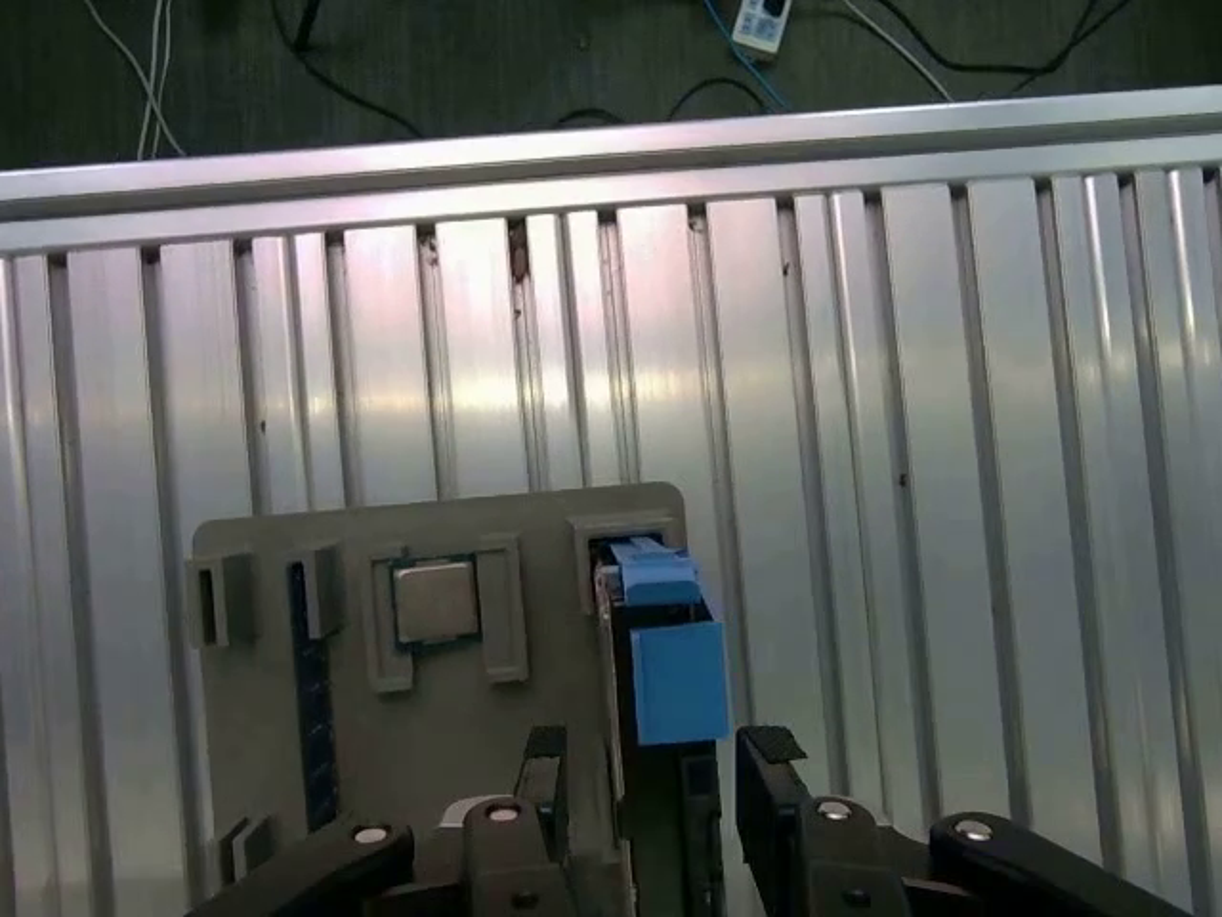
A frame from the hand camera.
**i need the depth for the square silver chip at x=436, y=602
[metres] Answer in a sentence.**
The square silver chip at x=436, y=602 lies at roughly 0.31 metres from the camera.

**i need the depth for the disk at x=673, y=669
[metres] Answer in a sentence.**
The disk at x=673, y=669 lies at roughly 0.17 metres from the camera.

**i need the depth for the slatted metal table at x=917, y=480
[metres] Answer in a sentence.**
The slatted metal table at x=917, y=480 lies at roughly 0.34 metres from the camera.

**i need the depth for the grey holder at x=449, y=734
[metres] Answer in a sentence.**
The grey holder at x=449, y=734 lies at roughly 0.32 metres from the camera.

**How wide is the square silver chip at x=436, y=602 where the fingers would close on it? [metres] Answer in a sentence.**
From the image, the width of the square silver chip at x=436, y=602 is estimated at 0.03 metres.

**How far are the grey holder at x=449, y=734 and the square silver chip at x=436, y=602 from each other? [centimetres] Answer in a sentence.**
The Euclidean distance from the grey holder at x=449, y=734 to the square silver chip at x=436, y=602 measures 6 centimetres.

